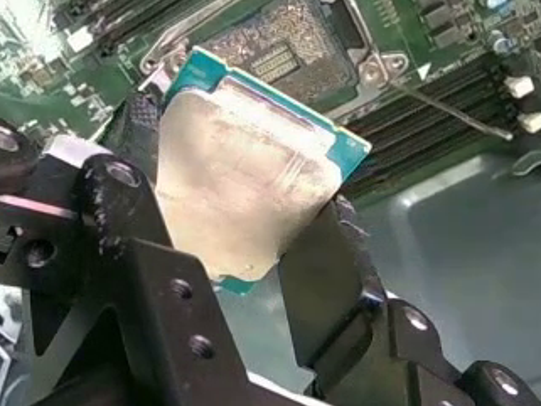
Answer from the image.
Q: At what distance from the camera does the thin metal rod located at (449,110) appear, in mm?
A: It's 317 mm away.
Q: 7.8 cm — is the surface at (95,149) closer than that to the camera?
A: no
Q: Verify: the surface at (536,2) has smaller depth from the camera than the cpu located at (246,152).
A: no
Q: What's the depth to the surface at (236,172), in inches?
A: 5.7 in from the camera.
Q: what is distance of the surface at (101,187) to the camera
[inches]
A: 4.1 in.
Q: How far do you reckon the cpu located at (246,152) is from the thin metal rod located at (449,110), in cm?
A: Close to 19.6 cm.
